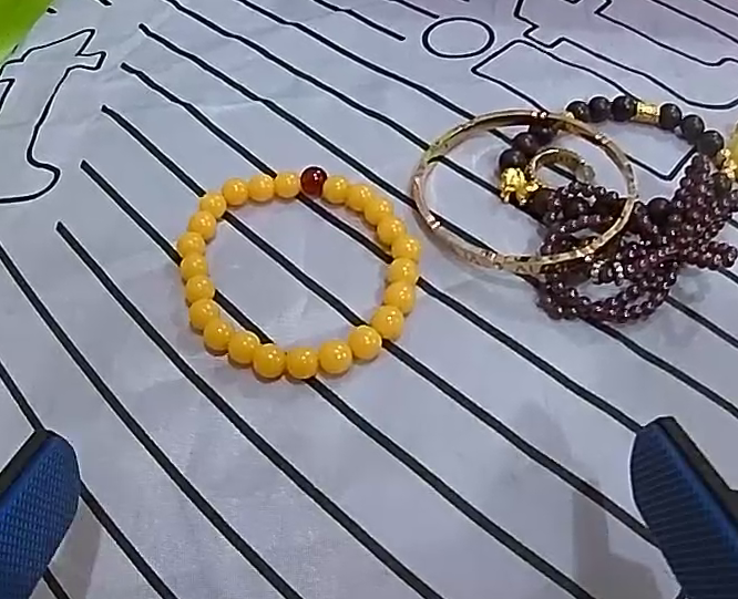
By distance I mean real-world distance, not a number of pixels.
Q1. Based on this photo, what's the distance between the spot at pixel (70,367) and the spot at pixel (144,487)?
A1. 39 mm.

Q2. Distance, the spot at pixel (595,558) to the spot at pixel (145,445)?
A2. 99 mm.

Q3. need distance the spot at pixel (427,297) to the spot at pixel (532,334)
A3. 27 mm.

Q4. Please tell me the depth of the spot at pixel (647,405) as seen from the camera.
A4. 145 mm.

